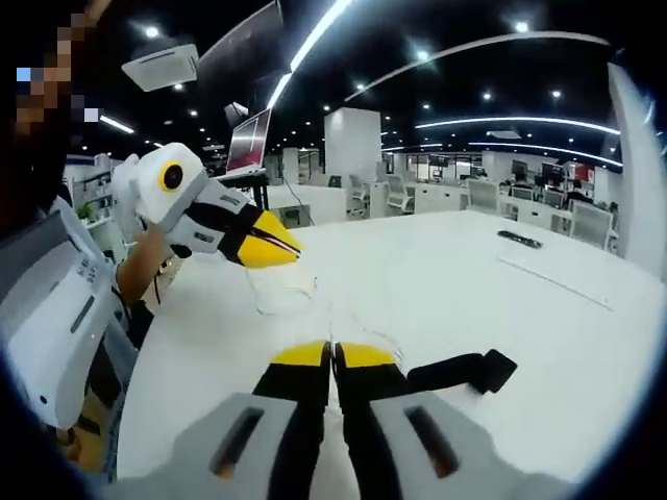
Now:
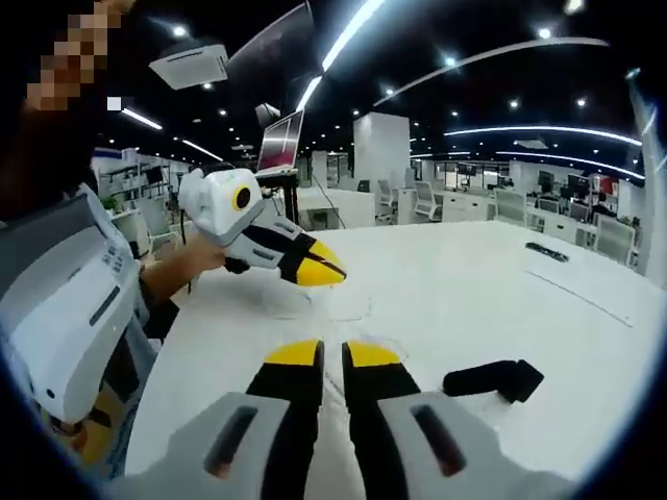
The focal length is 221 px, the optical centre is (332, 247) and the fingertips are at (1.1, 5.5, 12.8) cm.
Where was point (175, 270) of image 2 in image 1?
[138, 267]
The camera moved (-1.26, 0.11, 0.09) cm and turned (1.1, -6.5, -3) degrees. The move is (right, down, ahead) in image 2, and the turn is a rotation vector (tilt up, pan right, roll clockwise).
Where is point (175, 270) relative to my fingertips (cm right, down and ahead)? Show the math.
Same point in image 1: (138, 267)
Lens distortion: too large to triangulate
Depth ≈ 25.0 cm
Right of the camera ≈ -21.9 cm
Down from the camera ≈ 3.2 cm
Offset = (right, down, depth) - fingertips = (-21.9, 3.2, 25.0) - (1.1, 5.5, 12.8) = (-23.0, -2.3, 12.2) cm
Would the fingertips close on that exact spot? no
